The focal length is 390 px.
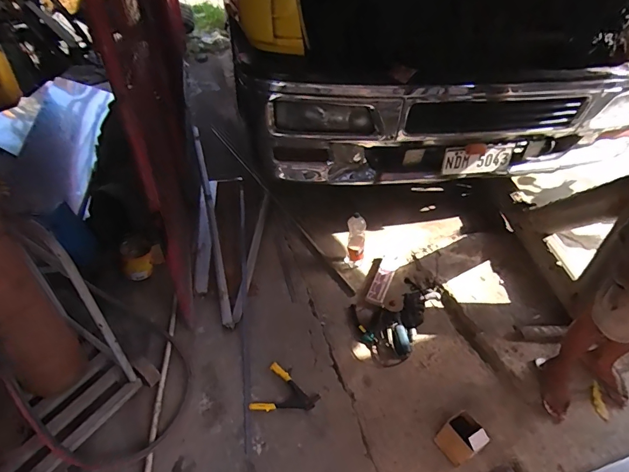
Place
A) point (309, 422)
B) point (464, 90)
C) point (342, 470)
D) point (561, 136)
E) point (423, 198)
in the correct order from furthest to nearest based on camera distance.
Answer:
point (423, 198), point (561, 136), point (464, 90), point (309, 422), point (342, 470)

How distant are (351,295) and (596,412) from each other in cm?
113.1

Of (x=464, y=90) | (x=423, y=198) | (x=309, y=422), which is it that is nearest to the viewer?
(x=309, y=422)

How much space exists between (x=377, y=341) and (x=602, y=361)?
934mm

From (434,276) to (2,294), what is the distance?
6.011 feet

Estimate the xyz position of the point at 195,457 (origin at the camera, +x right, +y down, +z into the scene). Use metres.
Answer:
(-0.436, 0.815, 1.436)

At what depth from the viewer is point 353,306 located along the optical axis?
1.930m

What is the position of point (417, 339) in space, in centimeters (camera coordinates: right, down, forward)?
(46.9, 46.9, 177.2)

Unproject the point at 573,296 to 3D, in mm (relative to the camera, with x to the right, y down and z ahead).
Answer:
(1209, 285, 1827)

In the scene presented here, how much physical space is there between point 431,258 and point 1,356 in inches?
77.18

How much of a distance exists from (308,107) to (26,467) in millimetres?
1707

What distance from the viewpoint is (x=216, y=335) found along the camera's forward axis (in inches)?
70.56

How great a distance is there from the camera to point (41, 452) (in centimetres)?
135.7

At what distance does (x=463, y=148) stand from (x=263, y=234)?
118.9cm

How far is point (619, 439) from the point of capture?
152.0cm

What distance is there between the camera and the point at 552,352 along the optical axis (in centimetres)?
173.3

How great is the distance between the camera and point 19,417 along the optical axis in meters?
1.377

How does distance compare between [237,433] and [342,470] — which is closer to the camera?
[342,470]

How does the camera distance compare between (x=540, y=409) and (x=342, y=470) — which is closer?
(x=342, y=470)

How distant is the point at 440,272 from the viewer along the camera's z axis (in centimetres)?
212.0

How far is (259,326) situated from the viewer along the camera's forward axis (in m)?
1.810

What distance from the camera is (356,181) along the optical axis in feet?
6.981

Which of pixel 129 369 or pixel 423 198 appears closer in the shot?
pixel 129 369
